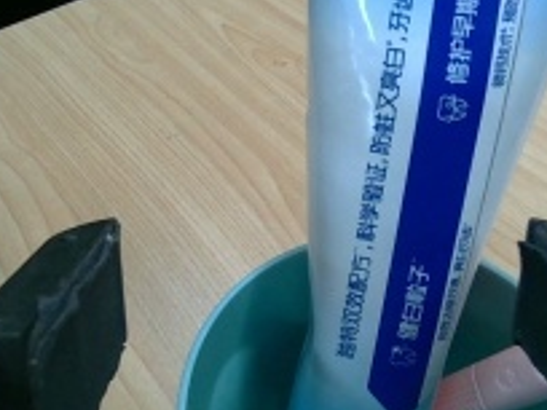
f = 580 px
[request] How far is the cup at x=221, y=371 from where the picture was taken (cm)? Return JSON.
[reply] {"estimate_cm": 13.7}
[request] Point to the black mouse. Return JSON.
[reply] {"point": null}
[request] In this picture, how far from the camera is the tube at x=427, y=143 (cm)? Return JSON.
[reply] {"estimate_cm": 10.0}
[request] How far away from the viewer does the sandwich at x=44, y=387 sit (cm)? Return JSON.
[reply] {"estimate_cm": null}
